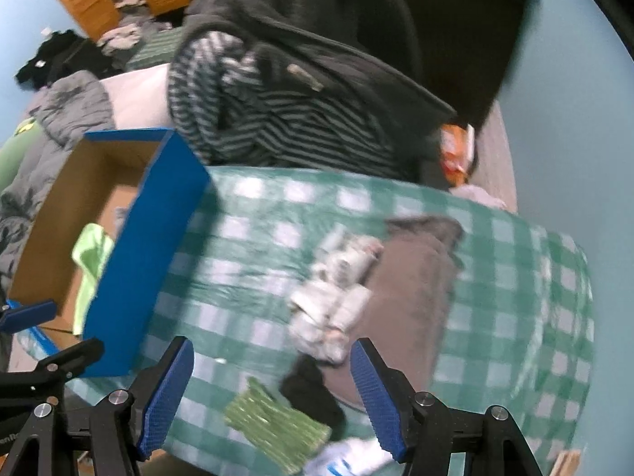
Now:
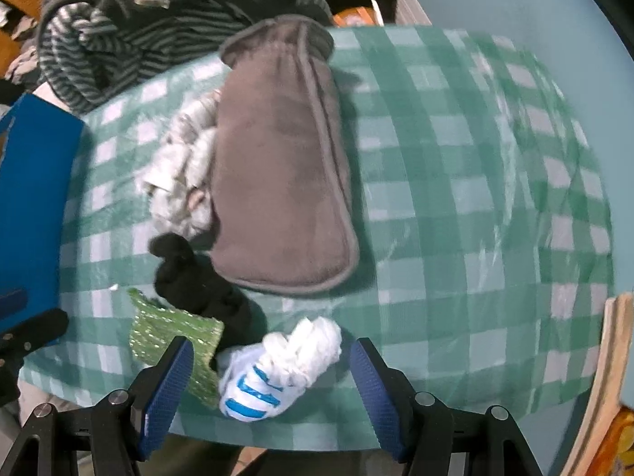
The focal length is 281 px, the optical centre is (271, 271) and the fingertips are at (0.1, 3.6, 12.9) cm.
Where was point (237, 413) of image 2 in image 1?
out of view
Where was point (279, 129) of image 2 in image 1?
[412, 315]
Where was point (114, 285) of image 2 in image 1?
[221, 359]
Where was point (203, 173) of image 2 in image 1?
[349, 322]
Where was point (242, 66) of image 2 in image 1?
[401, 245]
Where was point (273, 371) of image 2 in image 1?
[356, 464]
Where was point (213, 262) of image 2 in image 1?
[324, 379]
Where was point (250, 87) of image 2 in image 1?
[406, 275]
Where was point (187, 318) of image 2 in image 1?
[305, 419]
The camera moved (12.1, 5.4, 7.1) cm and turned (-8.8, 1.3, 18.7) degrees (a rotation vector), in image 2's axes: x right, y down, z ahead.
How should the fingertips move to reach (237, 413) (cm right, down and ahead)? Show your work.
Same point in image 1: out of view, so can't triangulate
Estimated depth: about 15.9 cm
Right of the camera: about -2.1 cm
Down from the camera: about 8.9 cm
Offset = (right, down, depth) - fingertips = (-2.1, 8.9, 15.9) - (0.1, 3.6, 12.9) = (-2.2, 5.3, 3.0) cm
Between the fingers? no
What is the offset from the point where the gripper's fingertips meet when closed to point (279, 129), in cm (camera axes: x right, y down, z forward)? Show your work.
Same point in image 1: (412, 315)
Lens distortion: too large to triangulate
Estimated depth: about 16.4 cm
Right of the camera: about 0.5 cm
Down from the camera: about -9.1 cm
Offset = (right, down, depth) - fingertips = (0.5, -9.1, 16.4) - (0.1, 3.6, 12.9) = (0.4, -12.7, 3.5) cm
Between the fingers? no
